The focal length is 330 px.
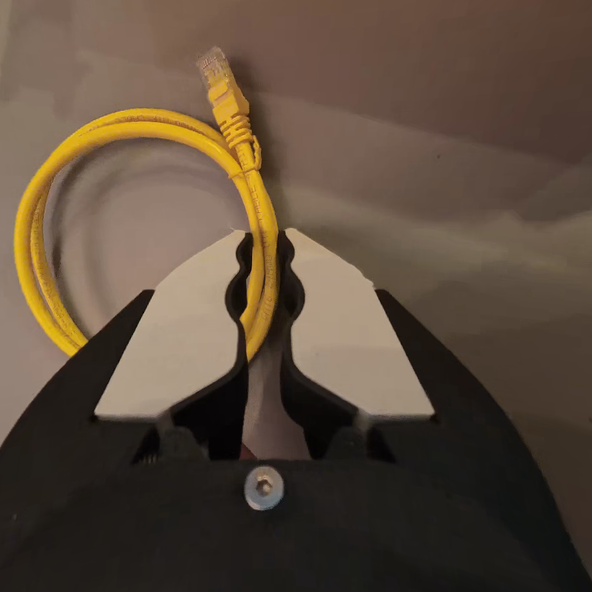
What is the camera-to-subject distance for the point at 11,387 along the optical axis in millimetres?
180

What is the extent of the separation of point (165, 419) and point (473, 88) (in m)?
0.153

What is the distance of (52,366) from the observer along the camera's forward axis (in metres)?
0.174

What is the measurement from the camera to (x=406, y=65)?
12.6cm

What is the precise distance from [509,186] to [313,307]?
0.326 feet

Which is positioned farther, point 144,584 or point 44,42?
point 44,42

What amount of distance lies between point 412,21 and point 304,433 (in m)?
0.181

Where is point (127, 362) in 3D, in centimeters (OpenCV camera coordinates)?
(-3.8, 1.4, 7.2)

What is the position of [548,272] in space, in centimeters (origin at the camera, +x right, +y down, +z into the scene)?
(9.7, -1.1, 13.6)

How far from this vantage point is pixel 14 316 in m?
0.171

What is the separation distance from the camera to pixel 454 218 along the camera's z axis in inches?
5.36

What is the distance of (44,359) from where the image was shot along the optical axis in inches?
6.84

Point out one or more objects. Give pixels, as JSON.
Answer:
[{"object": "coiled yellow ethernet cord", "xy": [146, 220]}]

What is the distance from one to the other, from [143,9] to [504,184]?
174 millimetres

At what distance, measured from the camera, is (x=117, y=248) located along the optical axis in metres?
0.156

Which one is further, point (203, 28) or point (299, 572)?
point (203, 28)

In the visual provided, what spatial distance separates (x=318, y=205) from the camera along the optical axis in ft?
0.462
